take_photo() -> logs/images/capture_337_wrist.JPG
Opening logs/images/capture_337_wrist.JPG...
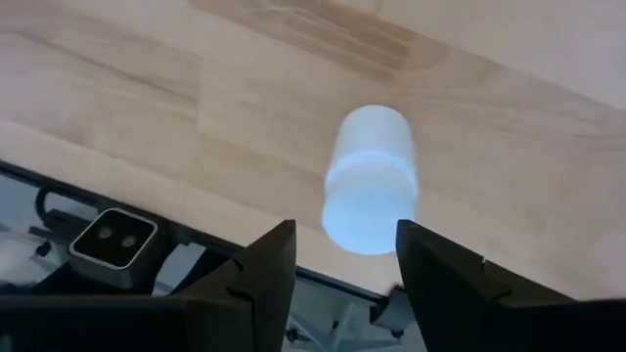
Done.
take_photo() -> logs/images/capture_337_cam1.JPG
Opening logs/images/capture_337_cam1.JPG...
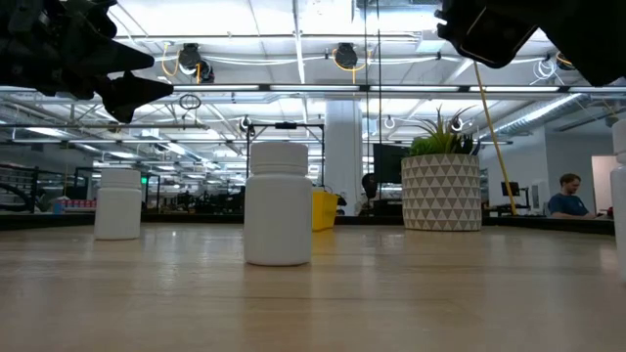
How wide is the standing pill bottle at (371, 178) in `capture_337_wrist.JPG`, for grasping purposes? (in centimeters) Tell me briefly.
Approximately 3.6 cm.
